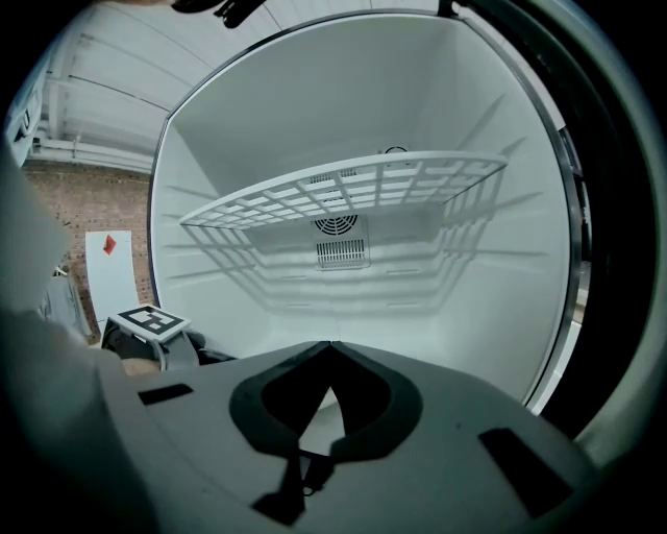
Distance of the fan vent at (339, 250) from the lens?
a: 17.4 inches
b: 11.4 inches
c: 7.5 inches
b

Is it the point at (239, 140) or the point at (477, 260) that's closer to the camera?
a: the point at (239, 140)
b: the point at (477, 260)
b

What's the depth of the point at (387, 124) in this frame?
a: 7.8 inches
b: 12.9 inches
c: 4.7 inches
a

